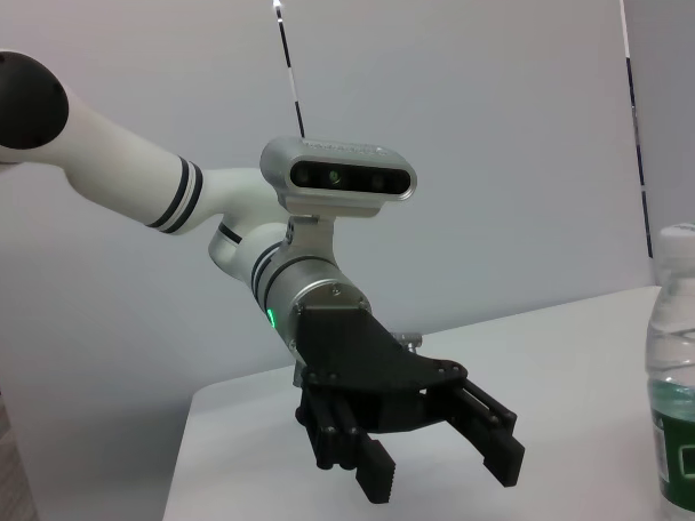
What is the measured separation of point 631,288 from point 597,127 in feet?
0.695

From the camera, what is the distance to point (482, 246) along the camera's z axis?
0.874 m

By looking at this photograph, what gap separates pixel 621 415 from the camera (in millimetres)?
561

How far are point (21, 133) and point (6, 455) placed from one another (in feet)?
9.080

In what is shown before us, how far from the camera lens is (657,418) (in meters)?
0.380

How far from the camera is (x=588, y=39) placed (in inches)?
32.89

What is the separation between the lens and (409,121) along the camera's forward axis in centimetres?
83.8

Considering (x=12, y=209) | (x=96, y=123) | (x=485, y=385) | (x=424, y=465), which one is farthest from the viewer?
(x=12, y=209)

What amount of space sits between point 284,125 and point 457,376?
517 millimetres

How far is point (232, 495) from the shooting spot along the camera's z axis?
55.2cm

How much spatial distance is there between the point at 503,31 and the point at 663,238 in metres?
0.534

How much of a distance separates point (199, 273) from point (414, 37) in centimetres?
38.0

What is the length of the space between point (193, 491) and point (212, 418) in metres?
0.156

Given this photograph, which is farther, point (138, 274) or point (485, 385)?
point (138, 274)

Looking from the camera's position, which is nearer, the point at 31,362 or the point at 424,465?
the point at 424,465

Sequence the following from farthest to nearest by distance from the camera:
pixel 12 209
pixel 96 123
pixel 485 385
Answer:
pixel 12 209, pixel 485 385, pixel 96 123

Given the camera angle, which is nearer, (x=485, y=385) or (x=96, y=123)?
(x=96, y=123)

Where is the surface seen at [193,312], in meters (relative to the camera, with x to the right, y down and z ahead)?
(-0.186, 0.063, 0.840)

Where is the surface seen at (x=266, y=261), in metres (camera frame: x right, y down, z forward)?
(-0.056, 0.000, 0.483)

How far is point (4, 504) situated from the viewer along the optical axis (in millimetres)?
2338

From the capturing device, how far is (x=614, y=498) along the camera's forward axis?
1.479ft

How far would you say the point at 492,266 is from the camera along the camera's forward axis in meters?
0.880

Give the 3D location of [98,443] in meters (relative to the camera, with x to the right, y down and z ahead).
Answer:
(-0.303, 0.224, 0.850)
